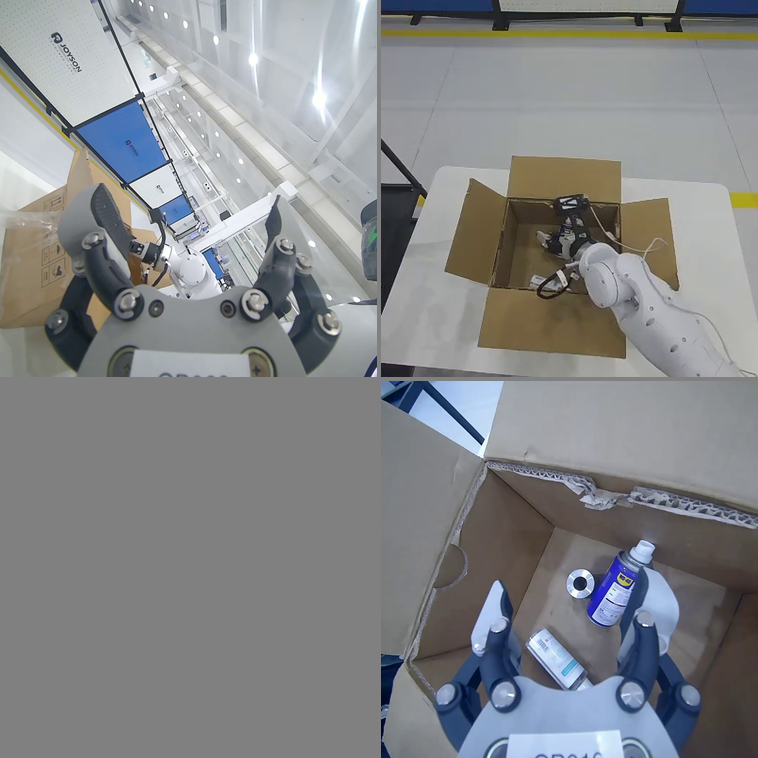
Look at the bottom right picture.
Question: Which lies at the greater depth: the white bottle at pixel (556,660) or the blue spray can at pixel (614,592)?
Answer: I'd go with the white bottle.

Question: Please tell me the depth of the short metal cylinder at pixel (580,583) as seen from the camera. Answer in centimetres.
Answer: Around 25.5 centimeters.

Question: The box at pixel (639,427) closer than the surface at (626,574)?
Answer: yes

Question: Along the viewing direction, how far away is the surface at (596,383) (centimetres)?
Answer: Estimated at 12.3 centimeters.

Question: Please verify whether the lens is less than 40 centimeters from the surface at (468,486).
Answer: yes

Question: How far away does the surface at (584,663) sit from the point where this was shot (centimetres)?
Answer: It's roughly 26.3 centimeters from the lens.

